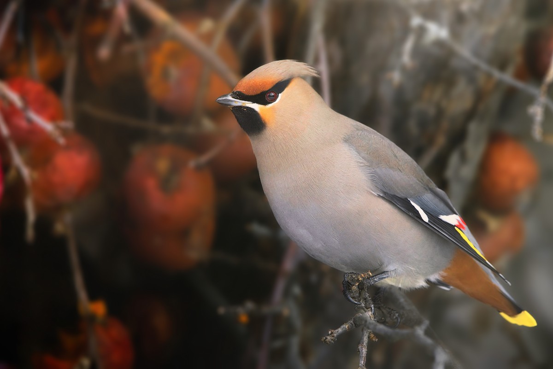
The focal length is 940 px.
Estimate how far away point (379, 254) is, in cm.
39.9
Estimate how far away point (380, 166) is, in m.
0.416
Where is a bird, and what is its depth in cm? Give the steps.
Location: (357, 192)
Edges: (234, 88), (534, 325)
Size in pixels = sqrt((534 - 234)^2 + (325 - 88)^2) = 382 px
Physical size: about 16.1 cm
Depth = focal length * physical size / size in pixels = 940 * 16.1 / 382 = 39.6 cm
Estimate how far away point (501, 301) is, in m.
0.427
